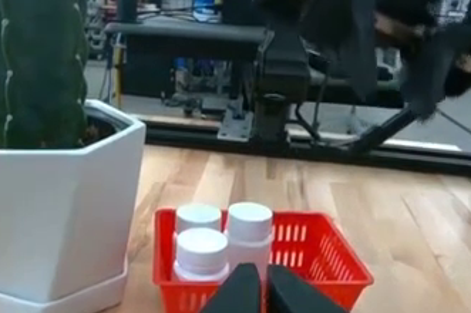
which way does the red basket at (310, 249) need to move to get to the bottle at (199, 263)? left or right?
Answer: left
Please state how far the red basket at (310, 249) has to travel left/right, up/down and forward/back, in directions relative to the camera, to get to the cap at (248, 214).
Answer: left: 6.0 cm, then up: 3.4 cm, then back: 4.9 cm
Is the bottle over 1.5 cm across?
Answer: yes
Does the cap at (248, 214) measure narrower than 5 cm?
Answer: yes
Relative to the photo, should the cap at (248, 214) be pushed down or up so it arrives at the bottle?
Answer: down
